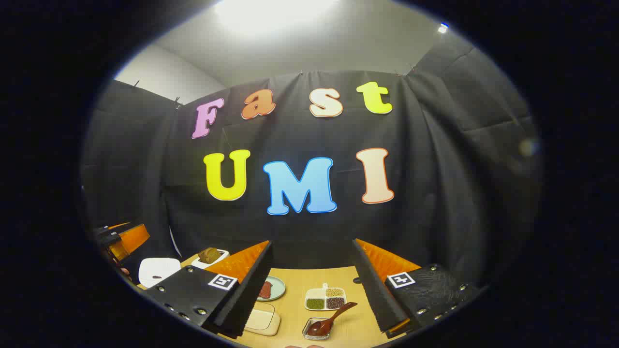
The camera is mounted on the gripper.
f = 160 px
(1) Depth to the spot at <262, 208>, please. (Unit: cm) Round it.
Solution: 73
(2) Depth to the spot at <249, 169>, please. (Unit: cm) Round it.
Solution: 75
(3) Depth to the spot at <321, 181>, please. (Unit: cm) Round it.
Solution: 73
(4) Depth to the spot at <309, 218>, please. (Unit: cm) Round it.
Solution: 71
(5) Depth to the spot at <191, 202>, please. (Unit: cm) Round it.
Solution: 73
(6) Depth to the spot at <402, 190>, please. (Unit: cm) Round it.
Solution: 68
